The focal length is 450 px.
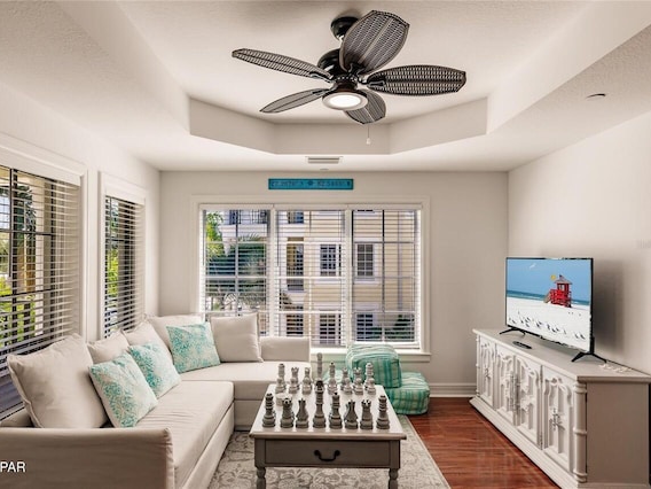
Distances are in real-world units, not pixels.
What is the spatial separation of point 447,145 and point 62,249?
3.07 meters

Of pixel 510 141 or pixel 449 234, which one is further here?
pixel 449 234

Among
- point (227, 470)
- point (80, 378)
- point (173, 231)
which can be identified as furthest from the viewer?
point (173, 231)

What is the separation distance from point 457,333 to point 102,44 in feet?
14.0

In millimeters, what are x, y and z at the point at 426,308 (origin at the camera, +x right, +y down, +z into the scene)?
(1100, 693, 4923)

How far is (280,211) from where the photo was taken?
197 inches

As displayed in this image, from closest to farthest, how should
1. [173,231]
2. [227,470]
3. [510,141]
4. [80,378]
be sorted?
[80,378] → [227,470] → [510,141] → [173,231]

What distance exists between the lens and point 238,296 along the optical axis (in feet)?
16.3

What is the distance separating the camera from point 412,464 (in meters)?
3.25

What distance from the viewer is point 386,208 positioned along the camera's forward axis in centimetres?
498

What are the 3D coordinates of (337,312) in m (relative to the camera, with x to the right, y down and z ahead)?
(0.13, 0.76, 5.01)

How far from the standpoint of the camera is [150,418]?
9.15 ft

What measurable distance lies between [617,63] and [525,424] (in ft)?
8.65

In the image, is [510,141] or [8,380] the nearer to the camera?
[8,380]

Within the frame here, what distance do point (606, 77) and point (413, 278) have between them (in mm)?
2976

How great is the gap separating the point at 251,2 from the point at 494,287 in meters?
3.93

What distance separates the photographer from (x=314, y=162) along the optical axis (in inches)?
173

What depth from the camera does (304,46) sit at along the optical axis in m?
2.62

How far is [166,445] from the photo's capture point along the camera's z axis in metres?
2.12

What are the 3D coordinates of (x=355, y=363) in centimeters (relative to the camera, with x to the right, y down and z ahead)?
(29, 116, 439)

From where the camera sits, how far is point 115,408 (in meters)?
2.57

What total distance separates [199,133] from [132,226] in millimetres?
1381

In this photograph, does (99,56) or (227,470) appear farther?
(227,470)
